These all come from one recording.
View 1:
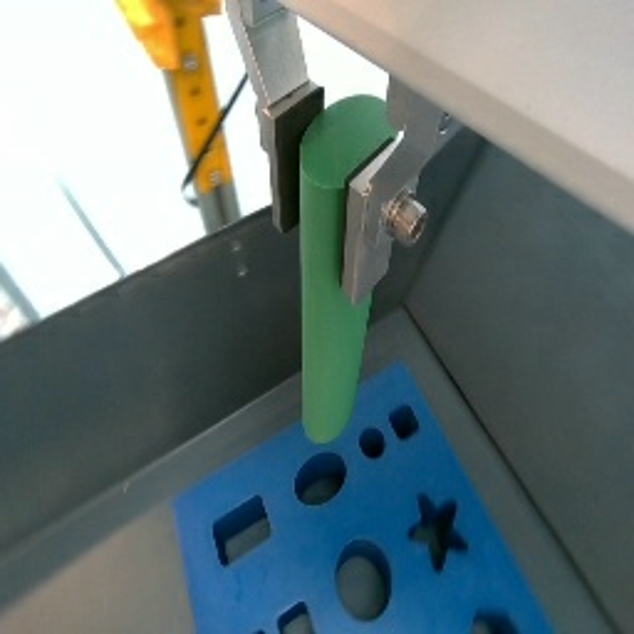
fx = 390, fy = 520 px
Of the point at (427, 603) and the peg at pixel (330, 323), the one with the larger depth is the point at (427, 603).
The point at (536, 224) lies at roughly 36.8 centimeters from the camera.
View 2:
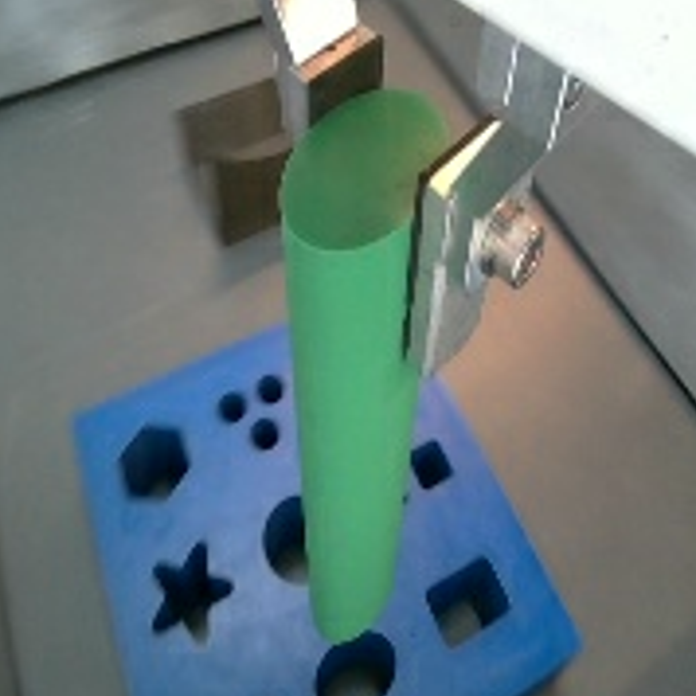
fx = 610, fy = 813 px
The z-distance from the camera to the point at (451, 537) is 35.9 centimeters.
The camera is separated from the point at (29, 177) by 56.2 centimeters.
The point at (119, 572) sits 33.7 centimeters from the camera.
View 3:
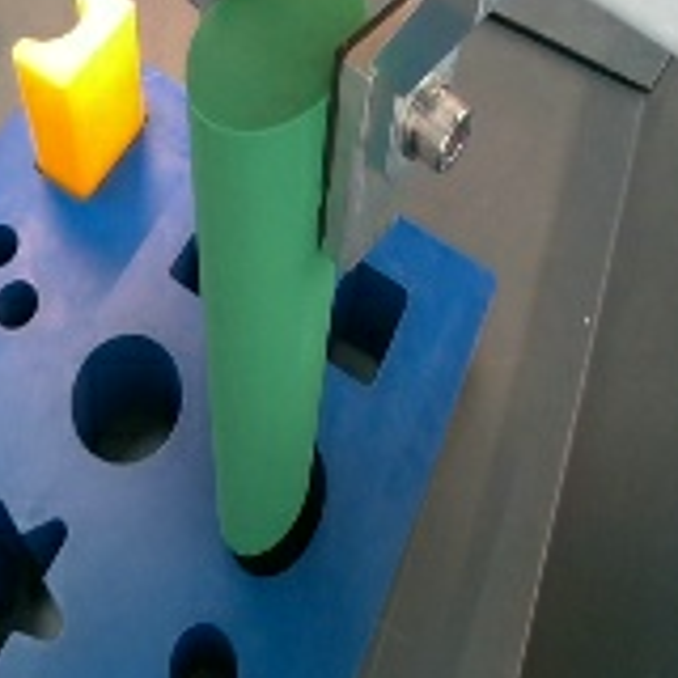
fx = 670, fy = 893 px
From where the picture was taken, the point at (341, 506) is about 24.9 centimeters away.
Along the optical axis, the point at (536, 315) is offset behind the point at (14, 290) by 9.3 centimeters.
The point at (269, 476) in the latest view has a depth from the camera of 19.1 centimeters.
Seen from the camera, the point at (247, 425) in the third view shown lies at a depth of 17.1 centimeters.
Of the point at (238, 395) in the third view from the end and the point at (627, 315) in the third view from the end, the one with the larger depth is the point at (238, 395) in the third view from the end.
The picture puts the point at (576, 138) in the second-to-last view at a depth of 56.9 centimeters.
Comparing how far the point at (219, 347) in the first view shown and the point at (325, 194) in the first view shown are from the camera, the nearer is the point at (325, 194) in the first view shown.
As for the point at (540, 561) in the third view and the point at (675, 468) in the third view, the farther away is the point at (540, 561) in the third view.
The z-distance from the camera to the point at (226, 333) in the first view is 37.1 centimeters.
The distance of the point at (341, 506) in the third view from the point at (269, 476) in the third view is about 6.4 centimeters.
